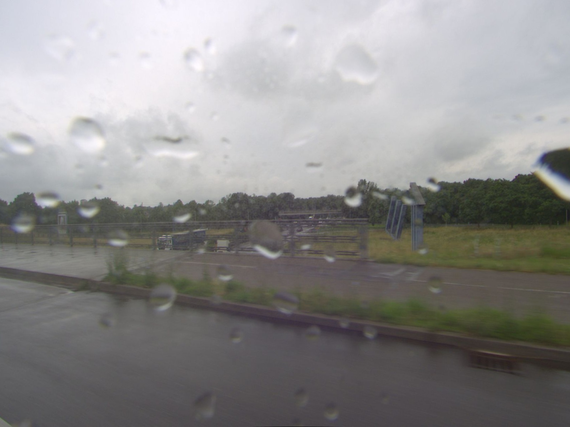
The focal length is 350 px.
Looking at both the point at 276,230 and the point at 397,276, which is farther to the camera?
the point at 276,230

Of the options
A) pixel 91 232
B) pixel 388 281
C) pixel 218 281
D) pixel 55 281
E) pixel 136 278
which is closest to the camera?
pixel 218 281

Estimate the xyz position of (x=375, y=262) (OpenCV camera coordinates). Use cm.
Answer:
(230, 119, 877)

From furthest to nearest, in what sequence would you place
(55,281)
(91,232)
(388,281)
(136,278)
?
1. (91,232)
2. (55,281)
3. (136,278)
4. (388,281)

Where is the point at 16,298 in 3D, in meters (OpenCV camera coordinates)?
(-5.15, 1.58, 6.83)

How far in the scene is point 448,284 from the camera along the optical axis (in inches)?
253

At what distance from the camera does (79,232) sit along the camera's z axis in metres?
17.2

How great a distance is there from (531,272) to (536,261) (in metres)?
1.92

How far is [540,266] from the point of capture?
24.2 feet

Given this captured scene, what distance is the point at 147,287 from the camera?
23.1ft

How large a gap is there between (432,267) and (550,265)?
93.3 inches

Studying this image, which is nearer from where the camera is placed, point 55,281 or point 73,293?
point 73,293

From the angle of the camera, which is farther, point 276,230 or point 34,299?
point 276,230

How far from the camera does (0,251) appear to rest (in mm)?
15804

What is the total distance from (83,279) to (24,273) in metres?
3.17

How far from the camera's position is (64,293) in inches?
287

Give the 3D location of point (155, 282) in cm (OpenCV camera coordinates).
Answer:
(-265, 135, 720)

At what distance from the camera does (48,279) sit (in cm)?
909

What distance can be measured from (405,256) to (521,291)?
4086 mm

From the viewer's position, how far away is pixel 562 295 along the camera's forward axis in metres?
5.48

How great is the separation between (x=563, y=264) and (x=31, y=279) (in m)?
12.9

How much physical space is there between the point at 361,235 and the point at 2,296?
8053 mm

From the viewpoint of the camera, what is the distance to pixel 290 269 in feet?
27.4
